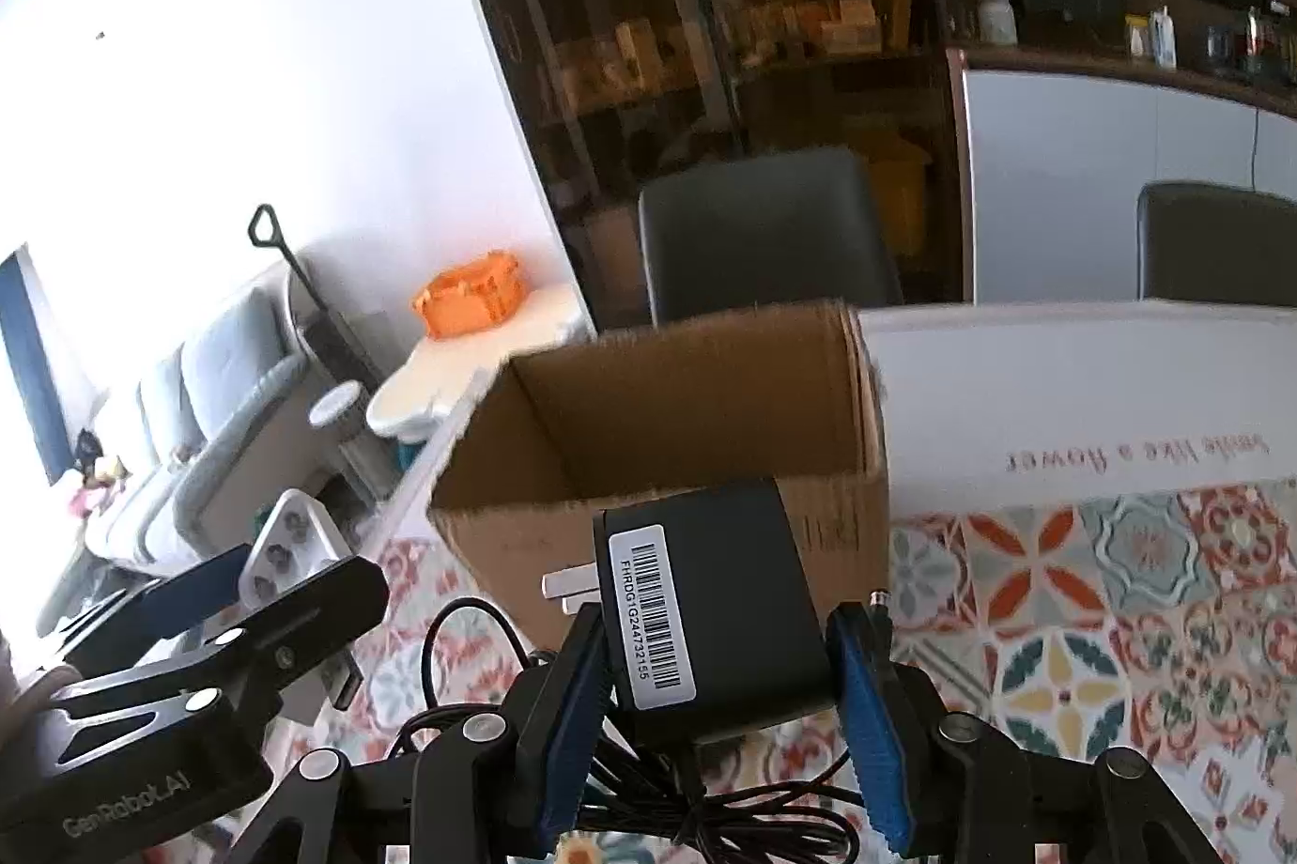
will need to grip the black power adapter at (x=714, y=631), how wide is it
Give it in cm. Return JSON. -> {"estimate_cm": 3.8}
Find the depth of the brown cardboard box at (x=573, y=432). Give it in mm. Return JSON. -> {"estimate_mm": 414}
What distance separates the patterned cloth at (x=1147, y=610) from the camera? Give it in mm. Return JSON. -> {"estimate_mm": 289}
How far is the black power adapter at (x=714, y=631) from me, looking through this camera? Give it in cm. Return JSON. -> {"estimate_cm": 10.2}
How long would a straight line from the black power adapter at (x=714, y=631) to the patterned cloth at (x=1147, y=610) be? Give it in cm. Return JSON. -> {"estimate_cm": 33.8}
